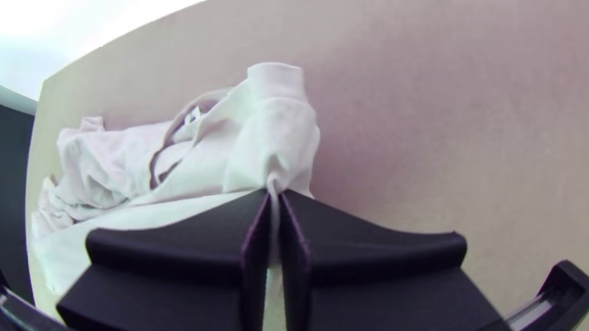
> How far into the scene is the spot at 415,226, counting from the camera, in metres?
The spot at 415,226 sits about 0.164 m away.
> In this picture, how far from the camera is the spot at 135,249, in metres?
The depth is 0.037 m.
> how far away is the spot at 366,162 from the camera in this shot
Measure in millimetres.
Somewhere near 180 mm.
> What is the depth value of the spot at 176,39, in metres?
Close to 0.264 m.
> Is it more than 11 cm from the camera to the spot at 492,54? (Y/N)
Y
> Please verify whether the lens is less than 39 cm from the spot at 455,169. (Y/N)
Y
